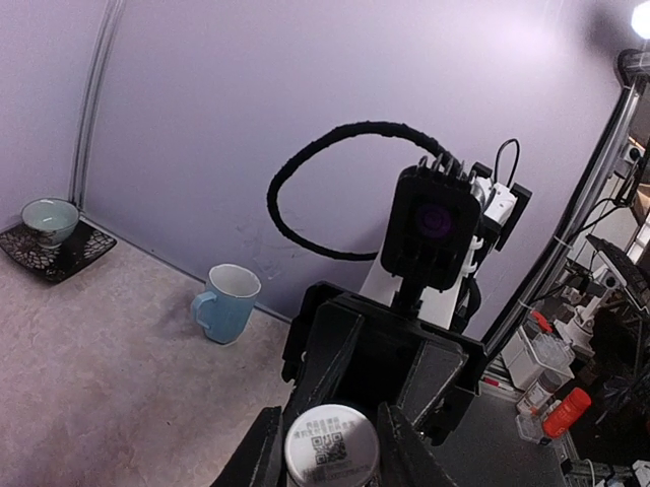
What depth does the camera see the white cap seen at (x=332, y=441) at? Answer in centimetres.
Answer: 8.2 cm.
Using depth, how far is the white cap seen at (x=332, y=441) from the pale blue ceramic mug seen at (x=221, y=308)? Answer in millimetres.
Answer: 452 mm.
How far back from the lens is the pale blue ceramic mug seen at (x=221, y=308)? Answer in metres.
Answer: 0.505 m.
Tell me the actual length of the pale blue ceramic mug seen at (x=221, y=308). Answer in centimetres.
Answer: 12.9 cm.
